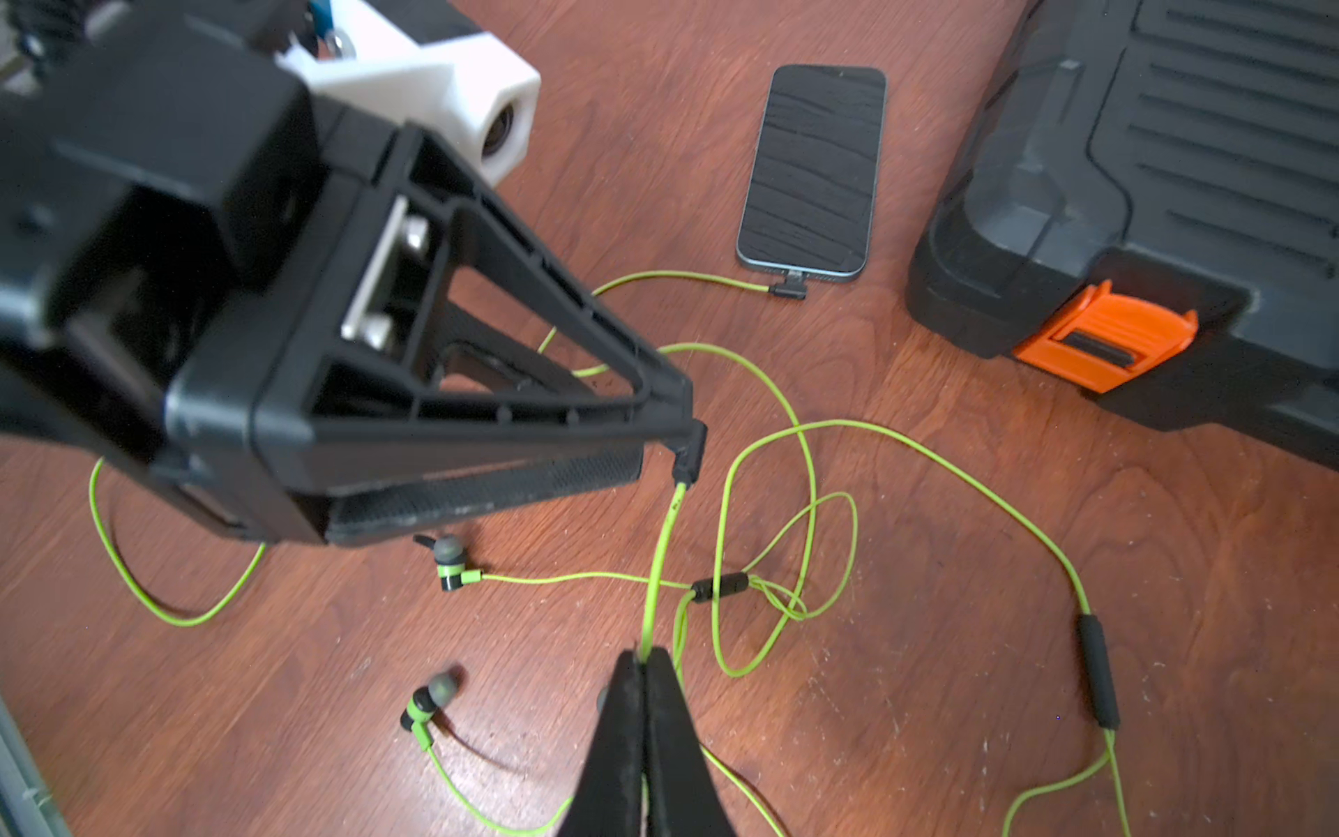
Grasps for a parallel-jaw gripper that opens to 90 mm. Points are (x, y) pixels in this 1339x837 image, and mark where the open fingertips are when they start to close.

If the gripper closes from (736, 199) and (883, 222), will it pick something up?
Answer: Yes

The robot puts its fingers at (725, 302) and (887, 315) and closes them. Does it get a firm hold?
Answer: No

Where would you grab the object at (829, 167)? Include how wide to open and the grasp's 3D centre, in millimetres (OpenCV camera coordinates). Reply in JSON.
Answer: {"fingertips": [[738, 169], [893, 187]], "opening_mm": 90, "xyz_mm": [100, -129, 280]}

